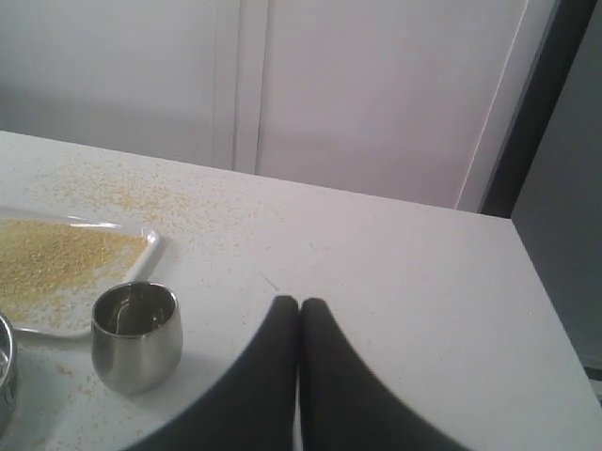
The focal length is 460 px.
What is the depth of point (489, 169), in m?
1.078
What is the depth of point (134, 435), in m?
0.381
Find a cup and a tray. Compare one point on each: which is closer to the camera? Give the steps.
Cup: pixel (136, 321), depth ≈ 42.8 cm
Tray: pixel (70, 309), depth ≈ 48.3 cm
Depths: 42.8 < 48.3
Closer: cup
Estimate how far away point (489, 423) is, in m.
0.426
